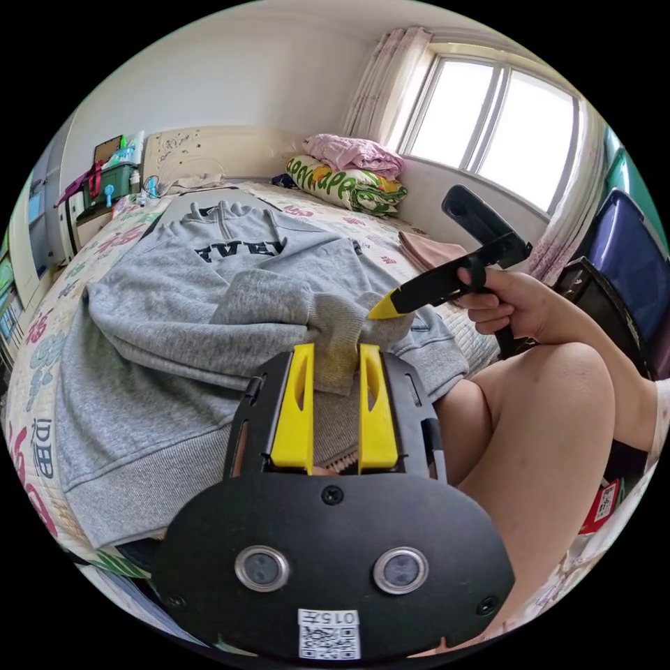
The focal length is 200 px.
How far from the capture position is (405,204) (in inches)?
63.77

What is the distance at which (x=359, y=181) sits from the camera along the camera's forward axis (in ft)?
4.094

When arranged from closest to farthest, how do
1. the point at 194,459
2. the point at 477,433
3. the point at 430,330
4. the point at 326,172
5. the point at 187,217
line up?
the point at 194,459
the point at 477,433
the point at 430,330
the point at 187,217
the point at 326,172

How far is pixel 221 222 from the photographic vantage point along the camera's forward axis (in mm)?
514

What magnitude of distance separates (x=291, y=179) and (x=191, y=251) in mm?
2170

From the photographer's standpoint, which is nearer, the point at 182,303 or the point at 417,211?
the point at 182,303

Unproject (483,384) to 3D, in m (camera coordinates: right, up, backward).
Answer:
(0.245, -0.070, -0.277)

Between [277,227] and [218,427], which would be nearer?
[218,427]

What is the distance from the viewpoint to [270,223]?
58.3 cm

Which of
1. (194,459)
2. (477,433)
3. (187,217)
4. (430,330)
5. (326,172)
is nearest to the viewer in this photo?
(194,459)

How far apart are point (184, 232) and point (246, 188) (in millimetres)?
1354

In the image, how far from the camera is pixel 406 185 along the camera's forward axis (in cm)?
150.2

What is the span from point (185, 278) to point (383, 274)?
1.557 ft

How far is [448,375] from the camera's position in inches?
11.94

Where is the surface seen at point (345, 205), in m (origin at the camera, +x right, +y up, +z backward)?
(0.054, 1.134, -1.389)

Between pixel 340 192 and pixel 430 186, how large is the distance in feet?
2.788

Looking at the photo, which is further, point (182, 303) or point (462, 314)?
point (462, 314)

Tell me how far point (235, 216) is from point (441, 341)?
75.1cm

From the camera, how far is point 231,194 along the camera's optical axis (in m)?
1.017

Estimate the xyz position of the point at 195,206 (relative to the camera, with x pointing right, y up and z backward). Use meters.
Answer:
(-0.520, 0.493, -0.491)

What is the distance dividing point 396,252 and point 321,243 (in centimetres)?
41.0

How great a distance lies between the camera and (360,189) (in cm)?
131.3

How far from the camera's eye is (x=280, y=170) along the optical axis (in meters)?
1.836
